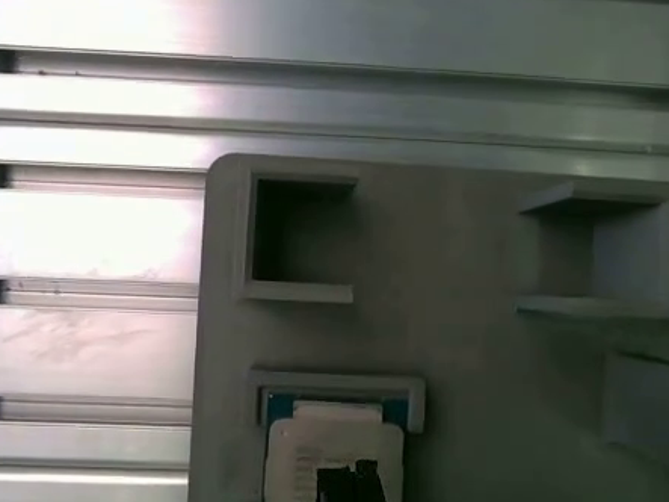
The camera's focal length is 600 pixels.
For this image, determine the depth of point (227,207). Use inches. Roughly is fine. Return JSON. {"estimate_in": 8}
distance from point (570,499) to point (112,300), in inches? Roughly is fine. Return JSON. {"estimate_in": 7}
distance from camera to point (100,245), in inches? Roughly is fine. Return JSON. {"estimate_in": 8}
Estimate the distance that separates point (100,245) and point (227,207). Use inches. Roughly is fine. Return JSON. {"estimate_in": 2}
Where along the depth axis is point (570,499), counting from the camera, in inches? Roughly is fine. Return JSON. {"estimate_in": 8}
